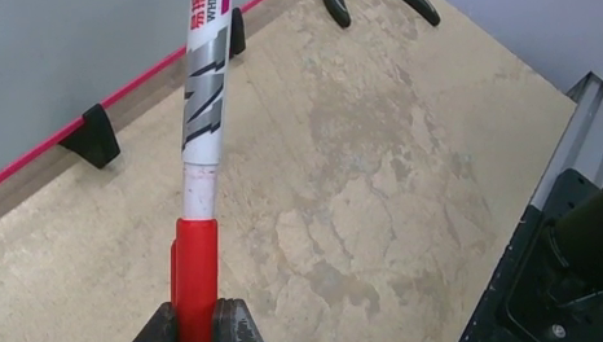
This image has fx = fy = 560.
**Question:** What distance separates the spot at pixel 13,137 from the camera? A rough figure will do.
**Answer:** Close to 26 cm.

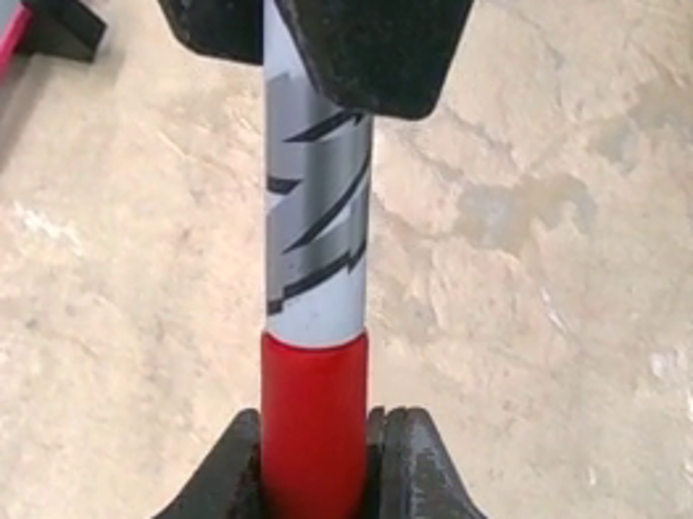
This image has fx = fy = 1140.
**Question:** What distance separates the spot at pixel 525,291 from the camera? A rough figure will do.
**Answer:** Close to 37 cm.

